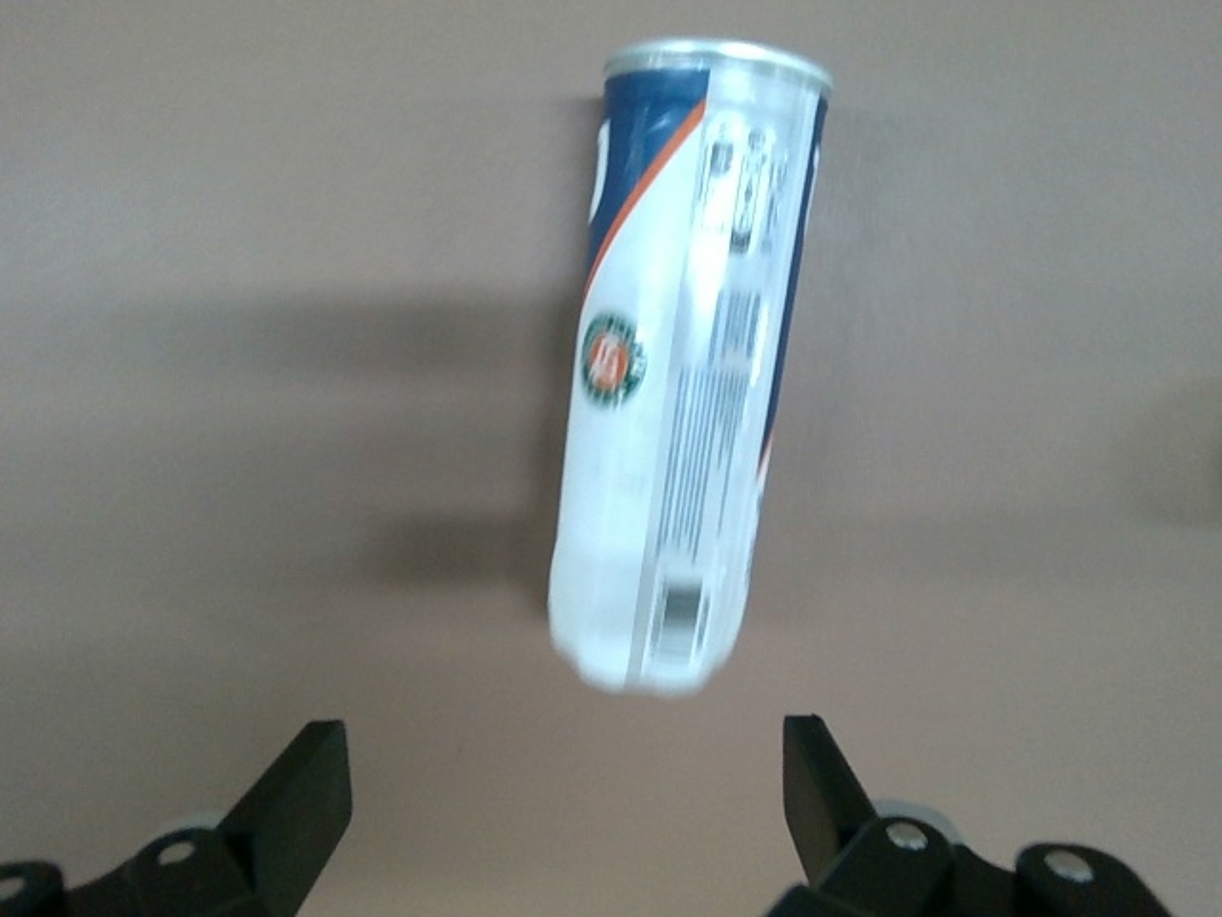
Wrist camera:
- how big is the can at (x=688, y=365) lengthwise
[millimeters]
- 208mm
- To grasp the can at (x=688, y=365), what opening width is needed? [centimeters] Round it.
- 7cm
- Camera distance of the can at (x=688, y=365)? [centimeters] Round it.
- 23cm
